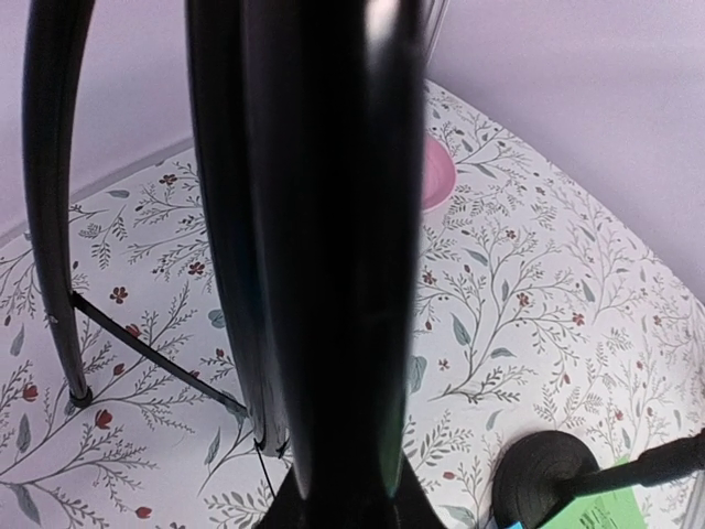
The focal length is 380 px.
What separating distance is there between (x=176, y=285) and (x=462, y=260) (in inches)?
10.80

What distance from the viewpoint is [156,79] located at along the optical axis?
34.2 centimetres

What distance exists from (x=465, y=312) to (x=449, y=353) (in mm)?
47

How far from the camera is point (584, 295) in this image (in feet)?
1.244

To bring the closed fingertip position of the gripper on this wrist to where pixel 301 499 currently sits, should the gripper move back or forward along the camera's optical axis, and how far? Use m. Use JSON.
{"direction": "back", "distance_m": 0.031}

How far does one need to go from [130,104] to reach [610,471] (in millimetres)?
539

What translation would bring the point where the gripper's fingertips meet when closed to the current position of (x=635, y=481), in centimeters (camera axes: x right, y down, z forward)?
(17.4, 8.3, 6.2)

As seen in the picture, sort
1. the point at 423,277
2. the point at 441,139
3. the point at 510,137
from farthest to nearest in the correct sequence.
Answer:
the point at 510,137, the point at 441,139, the point at 423,277

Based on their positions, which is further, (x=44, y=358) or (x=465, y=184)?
(x=465, y=184)

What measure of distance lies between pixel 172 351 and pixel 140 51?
297mm

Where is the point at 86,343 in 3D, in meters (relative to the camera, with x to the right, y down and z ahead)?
(-0.214, 0.068, 0.249)

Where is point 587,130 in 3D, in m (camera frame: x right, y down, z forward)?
(0.390, -0.212, 0.506)

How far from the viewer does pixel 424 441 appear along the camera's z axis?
0.848ft

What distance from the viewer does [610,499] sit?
0.211m

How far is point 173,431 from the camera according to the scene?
0.228 m

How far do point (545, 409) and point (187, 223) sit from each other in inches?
14.80

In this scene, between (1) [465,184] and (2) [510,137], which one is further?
(2) [510,137]

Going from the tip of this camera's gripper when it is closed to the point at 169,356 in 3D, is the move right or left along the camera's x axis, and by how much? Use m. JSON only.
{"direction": "left", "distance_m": 0.139}

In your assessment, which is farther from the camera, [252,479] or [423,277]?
[423,277]

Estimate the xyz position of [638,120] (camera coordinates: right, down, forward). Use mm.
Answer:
(446, -215, 434)

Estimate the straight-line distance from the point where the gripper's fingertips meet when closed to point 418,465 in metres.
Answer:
0.189

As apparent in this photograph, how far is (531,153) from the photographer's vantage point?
0.544 m

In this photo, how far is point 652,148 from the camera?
43.6cm

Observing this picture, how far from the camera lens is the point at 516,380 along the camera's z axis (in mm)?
301

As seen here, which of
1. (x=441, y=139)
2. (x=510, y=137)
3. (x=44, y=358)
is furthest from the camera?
(x=510, y=137)

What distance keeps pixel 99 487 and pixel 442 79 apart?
2.557 ft

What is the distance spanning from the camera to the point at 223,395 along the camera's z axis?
24.6 cm
